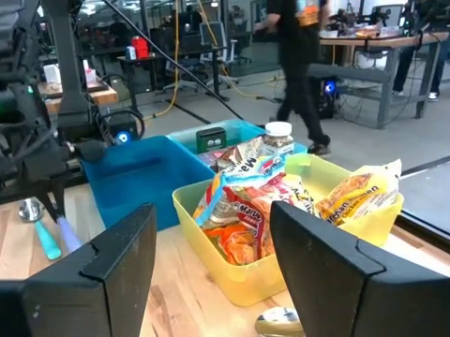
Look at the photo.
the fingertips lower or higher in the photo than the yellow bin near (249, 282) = Higher.
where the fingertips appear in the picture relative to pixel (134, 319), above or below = Above.
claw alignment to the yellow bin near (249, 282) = Right 5.1 cm / down 16.6 cm.
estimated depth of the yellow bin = 31.4 cm.
